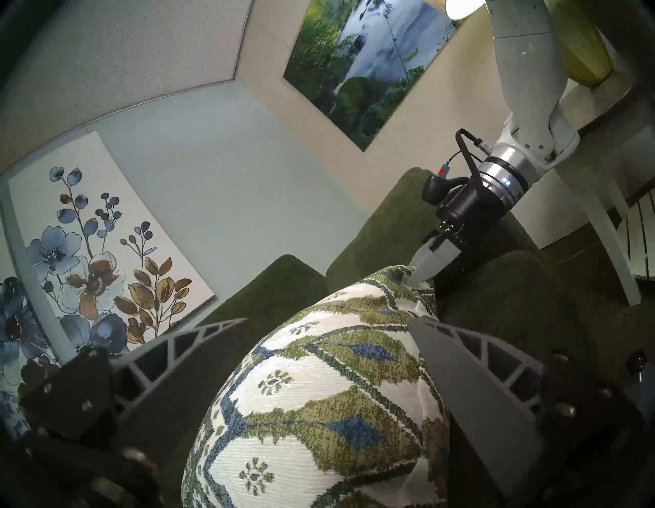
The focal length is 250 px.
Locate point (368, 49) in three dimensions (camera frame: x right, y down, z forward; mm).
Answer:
(227, -1126, 1214)

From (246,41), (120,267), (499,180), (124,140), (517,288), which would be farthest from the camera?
(246,41)

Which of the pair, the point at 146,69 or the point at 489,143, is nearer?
the point at 489,143

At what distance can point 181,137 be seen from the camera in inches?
56.54

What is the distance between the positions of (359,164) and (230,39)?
1.344 metres

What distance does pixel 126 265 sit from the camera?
1005 mm

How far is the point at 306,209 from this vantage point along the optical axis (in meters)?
1.644

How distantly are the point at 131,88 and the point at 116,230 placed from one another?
1.010 m

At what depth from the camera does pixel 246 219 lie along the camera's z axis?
4.617 ft

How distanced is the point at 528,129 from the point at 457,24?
115.5 cm

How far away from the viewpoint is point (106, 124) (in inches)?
48.30

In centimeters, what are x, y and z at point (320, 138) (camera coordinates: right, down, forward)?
(-4.4, -84.5, 175.2)

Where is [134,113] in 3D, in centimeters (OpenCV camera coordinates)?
(-123.3, -90.6, 134.5)

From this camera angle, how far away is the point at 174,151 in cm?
137.3

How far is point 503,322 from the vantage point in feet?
1.192

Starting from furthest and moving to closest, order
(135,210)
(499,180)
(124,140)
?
(124,140) > (135,210) > (499,180)

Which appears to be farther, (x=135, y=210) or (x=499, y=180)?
(x=135, y=210)

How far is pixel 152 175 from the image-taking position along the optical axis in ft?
4.104

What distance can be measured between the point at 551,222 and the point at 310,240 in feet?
4.422

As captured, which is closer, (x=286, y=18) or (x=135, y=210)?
(x=135, y=210)

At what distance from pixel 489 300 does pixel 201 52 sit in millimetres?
2172

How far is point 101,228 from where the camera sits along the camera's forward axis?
1.005m

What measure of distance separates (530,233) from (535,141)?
1.290m
